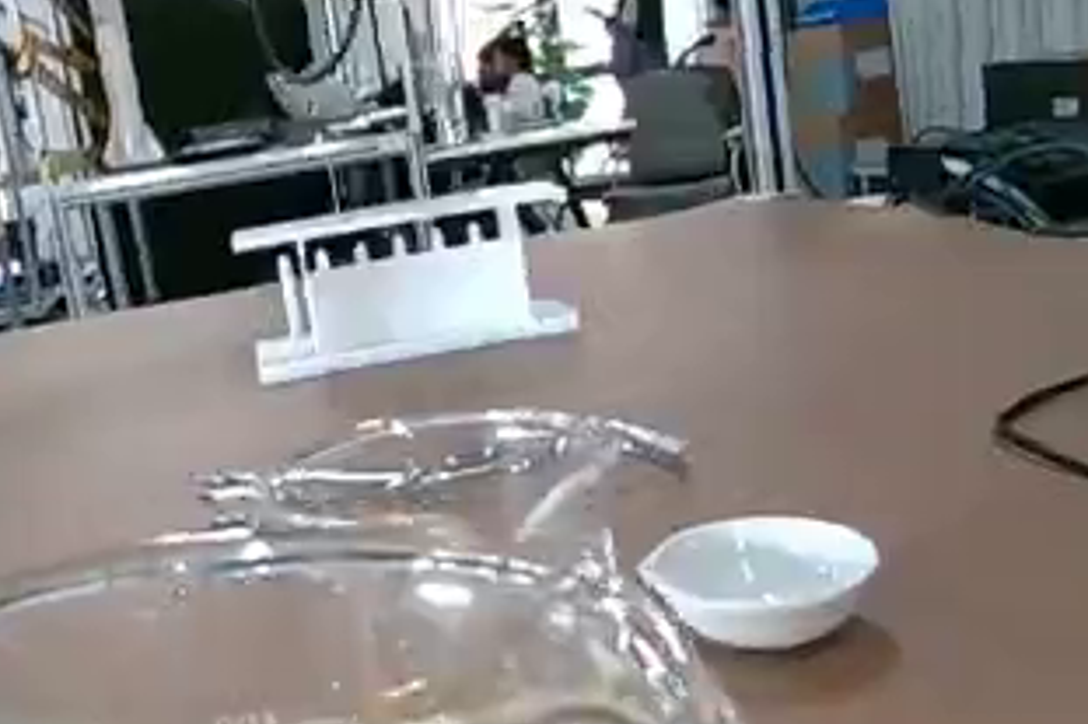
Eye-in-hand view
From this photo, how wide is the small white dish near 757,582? 6.1 cm
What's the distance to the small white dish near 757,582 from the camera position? 40.5 cm
